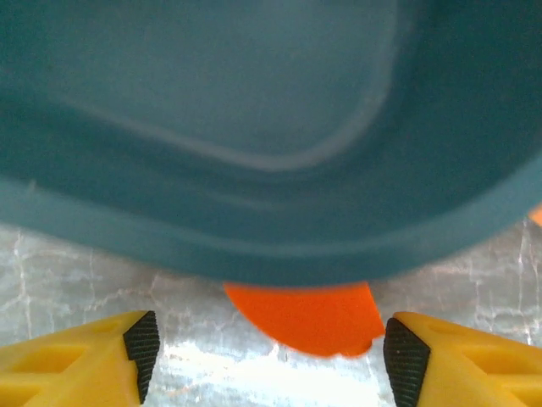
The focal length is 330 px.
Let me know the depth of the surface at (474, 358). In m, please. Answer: 0.070 m
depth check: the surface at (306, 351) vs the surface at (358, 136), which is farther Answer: the surface at (358, 136)
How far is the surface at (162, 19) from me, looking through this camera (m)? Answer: 0.098 m
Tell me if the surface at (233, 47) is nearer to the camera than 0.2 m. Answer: yes
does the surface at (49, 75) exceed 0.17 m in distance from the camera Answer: no
